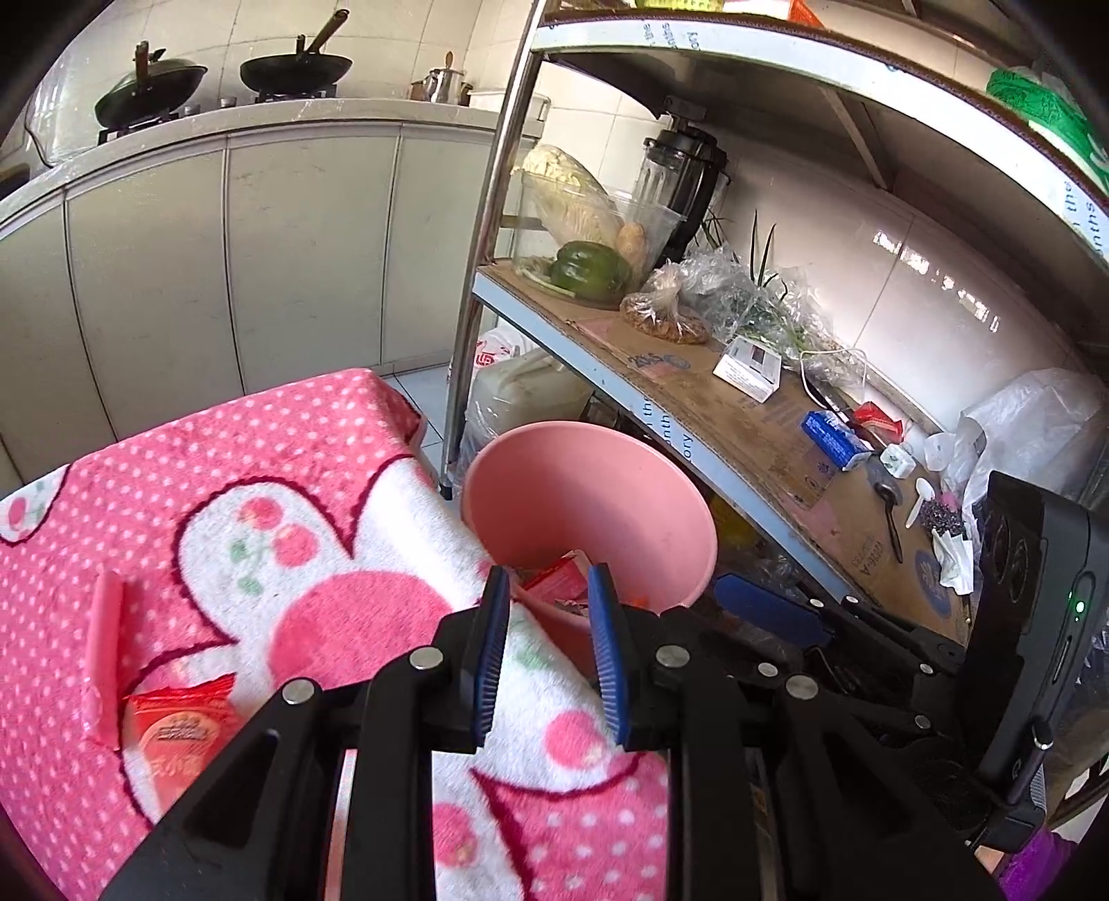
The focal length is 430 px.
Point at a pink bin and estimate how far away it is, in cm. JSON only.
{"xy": [548, 489], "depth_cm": 46.4}
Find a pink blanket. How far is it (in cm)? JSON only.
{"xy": [278, 536], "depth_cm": 22.5}
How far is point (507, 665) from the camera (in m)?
0.201
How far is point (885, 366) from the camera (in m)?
0.505
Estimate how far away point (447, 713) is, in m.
0.069
